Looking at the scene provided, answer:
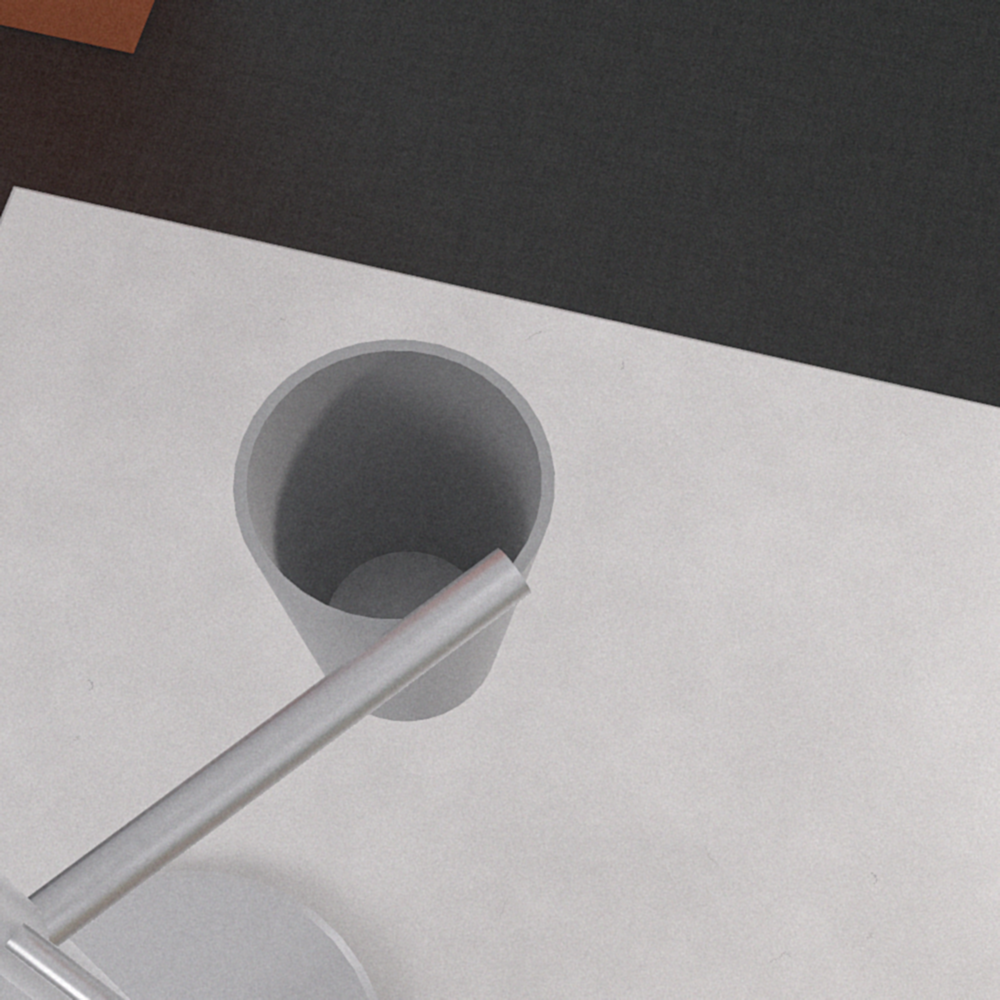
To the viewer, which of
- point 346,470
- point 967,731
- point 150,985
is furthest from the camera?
point 967,731

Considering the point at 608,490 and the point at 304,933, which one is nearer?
the point at 304,933

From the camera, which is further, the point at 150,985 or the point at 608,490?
the point at 608,490

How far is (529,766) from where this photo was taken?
0.671 m

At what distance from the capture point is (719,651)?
690 mm

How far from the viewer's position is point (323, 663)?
1.555 ft

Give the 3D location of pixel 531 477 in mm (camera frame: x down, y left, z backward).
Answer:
(-5, -7, -439)

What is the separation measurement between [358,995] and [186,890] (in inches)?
2.70

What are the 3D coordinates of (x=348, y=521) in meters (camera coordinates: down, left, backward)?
(0.006, 0.040, -0.499)

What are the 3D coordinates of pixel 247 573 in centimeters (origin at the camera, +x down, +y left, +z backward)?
(2.7, 9.4, -69.9)

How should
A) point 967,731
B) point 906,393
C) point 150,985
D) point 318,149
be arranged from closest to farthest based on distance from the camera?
1. point 150,985
2. point 967,731
3. point 906,393
4. point 318,149

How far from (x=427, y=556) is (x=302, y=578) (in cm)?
4.9

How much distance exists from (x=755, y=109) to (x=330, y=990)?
1.088 m

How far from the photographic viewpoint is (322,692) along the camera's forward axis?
0.397m

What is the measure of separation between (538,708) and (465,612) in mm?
285

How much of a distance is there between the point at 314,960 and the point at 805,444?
26.9cm

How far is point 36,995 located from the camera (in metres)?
0.411

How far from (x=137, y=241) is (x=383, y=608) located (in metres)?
0.296

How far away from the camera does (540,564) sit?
702mm

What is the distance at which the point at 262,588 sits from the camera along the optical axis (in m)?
0.697

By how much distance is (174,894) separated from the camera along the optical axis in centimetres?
63.6

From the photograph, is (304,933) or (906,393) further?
(906,393)

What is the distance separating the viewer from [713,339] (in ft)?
4.829
